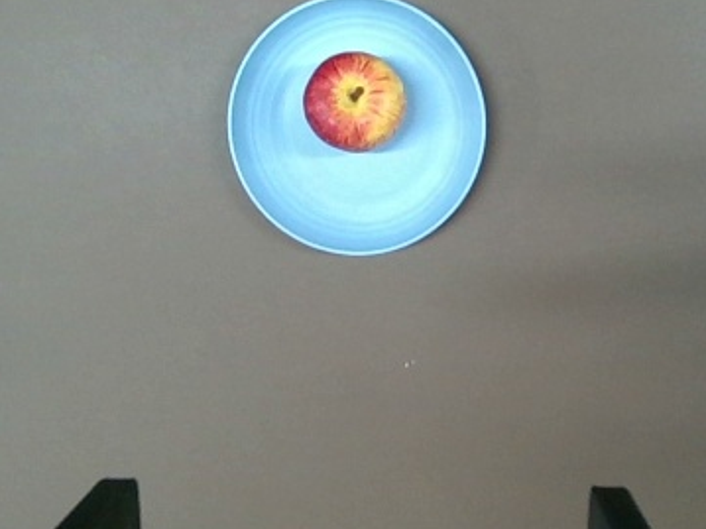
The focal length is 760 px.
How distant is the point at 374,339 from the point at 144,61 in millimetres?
292

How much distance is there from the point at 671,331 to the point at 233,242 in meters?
0.368

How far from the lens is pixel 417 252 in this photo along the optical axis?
24.48 inches

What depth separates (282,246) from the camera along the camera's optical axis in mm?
636

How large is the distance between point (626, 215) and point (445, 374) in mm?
198

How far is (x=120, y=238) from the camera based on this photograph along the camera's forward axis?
2.144 feet

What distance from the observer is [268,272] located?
0.642 m

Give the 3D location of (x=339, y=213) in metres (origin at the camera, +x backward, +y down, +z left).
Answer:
(-0.615, -0.041, 0.010)

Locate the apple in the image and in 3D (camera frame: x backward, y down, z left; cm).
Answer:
(354, 103), at (-53.8, -11.4, -0.2)

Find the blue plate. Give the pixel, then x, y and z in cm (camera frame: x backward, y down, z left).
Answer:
(368, 221), at (-61.2, -3.5, -1.3)

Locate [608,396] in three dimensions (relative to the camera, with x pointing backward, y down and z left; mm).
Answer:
(-624, 110, -214)

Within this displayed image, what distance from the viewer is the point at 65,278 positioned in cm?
66.7

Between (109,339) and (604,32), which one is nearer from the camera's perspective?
(604,32)

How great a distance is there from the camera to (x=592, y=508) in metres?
0.148

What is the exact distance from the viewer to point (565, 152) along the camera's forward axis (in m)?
0.590

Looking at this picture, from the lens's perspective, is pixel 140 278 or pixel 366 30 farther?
pixel 140 278

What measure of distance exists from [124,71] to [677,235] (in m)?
0.463

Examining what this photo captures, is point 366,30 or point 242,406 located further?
point 242,406

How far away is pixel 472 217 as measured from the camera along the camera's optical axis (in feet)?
2.000
